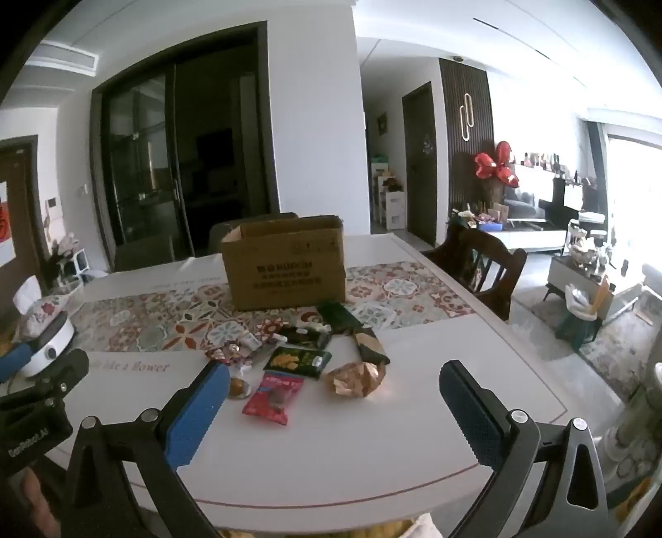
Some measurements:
Input: Determine the physical width of the cardboard box @ (279, 264).
Output: ~0.224 m.
Input: Which is closer to where the photo was taken from, the cardboard box @ (279, 264) or the green packet @ (309, 363)?
Output: The green packet.
Input: What's the range from the camera to the brown wrapper @ (357, 380)?
Output: ~0.287 m.
